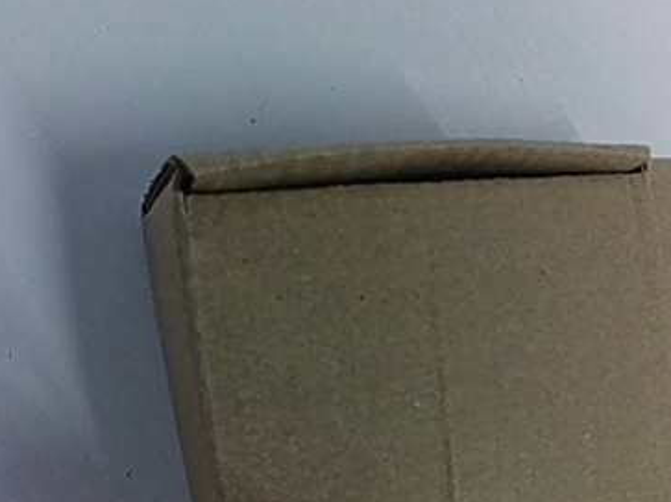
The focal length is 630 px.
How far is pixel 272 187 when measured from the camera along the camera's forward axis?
0.088 metres

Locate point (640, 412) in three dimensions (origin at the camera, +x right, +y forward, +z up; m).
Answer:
(0.060, 0.111, -0.031)

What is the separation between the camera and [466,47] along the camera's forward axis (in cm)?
16.5

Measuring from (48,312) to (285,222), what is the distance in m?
0.062

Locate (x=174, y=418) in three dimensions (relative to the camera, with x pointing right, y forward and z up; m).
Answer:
(-0.034, 0.126, -0.035)

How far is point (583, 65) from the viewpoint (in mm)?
183

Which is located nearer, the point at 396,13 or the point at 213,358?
the point at 213,358

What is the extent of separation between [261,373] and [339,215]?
2.5cm

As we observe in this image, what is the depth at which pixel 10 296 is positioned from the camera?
0.115 metres

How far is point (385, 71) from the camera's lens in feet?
0.505

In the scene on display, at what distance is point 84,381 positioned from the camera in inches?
4.71

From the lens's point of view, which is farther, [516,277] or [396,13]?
[396,13]

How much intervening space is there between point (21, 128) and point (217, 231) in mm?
65

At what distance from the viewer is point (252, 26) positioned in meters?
0.141

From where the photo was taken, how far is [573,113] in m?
0.179

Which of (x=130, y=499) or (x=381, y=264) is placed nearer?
(x=381, y=264)

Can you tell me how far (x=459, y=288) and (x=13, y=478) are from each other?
0.314ft

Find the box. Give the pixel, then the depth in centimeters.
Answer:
[475,399], 9.6 centimeters
